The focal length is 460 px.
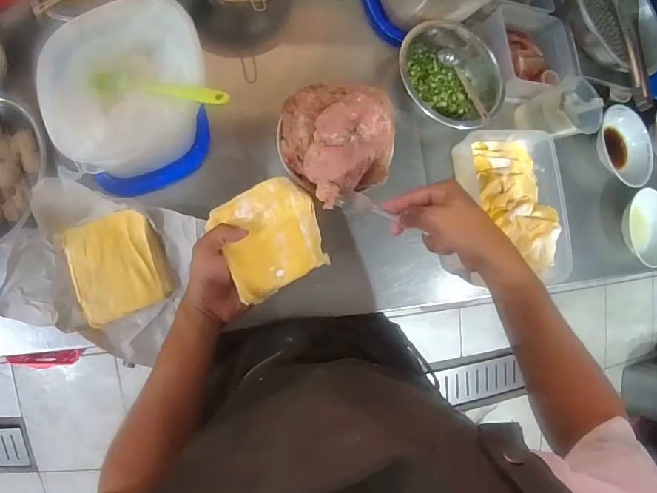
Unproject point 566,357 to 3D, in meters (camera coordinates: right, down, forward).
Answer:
(0.219, 0.099, 0.369)

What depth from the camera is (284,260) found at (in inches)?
21.19

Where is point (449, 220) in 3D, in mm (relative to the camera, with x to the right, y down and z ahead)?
(121, -27, 449)

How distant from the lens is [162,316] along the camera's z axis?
1.850 feet

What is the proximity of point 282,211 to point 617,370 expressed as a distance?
2239 mm

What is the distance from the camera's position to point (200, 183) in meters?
0.591

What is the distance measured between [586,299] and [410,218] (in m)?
1.779

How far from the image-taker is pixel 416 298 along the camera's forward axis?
0.688m

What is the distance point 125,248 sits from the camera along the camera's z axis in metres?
0.538

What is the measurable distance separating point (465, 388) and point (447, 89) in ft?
4.366

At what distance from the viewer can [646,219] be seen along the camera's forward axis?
0.799 m

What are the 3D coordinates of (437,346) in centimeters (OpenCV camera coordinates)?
(41.2, 37.4, 165.7)

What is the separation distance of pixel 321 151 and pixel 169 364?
0.286 m

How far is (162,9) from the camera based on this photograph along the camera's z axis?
0.390 metres

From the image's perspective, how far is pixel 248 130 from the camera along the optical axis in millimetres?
608

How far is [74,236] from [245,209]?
0.235 metres

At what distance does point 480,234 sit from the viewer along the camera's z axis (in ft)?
1.412

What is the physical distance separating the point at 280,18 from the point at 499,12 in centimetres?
35.5
